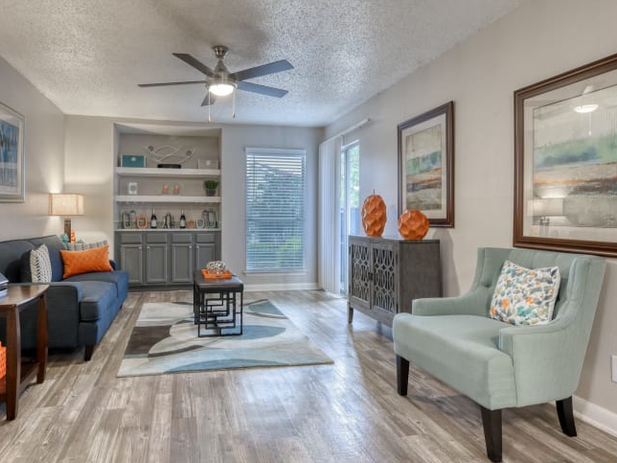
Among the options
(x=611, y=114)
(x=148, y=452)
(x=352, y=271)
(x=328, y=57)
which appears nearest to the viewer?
(x=148, y=452)

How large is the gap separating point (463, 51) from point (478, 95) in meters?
0.44

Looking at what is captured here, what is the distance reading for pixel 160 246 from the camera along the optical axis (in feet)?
20.4

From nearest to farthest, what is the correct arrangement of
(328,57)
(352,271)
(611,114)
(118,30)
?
(611,114)
(118,30)
(328,57)
(352,271)

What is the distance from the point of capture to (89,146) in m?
5.84

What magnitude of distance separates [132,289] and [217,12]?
443cm

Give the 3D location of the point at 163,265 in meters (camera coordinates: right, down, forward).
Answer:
(-2.10, 0.48, 6.24)

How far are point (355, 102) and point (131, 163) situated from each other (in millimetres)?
3311

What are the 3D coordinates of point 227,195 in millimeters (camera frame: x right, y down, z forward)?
(-1209, -542, 6429)

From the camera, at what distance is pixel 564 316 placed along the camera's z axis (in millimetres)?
2277

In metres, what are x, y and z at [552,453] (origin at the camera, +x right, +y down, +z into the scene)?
(1.11, 1.02, 2.23)

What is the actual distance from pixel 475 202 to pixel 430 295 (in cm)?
88

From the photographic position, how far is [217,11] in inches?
112

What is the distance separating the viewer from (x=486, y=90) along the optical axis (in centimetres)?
334

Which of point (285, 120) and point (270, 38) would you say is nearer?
point (270, 38)

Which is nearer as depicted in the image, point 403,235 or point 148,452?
point 148,452

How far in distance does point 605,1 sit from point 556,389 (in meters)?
2.01

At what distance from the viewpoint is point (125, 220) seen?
640 cm

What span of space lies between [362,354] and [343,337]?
1.62ft

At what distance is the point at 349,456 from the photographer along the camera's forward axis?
6.92ft

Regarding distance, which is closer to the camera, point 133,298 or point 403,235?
point 403,235

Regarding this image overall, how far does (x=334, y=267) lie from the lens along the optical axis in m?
6.26

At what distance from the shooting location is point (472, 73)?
3.48m
